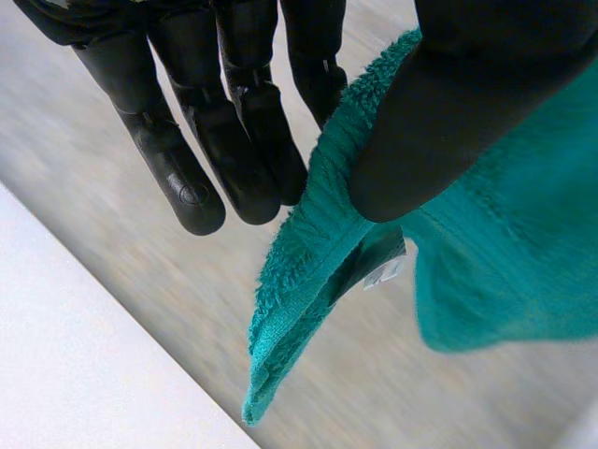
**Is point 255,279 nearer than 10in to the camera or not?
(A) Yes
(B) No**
B

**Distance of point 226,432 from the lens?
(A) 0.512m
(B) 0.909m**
A

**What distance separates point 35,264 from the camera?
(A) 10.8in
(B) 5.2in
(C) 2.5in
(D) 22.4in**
D

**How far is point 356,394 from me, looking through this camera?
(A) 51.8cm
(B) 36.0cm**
A

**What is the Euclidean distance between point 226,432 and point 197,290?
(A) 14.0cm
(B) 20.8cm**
B

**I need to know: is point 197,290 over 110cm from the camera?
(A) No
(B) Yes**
A

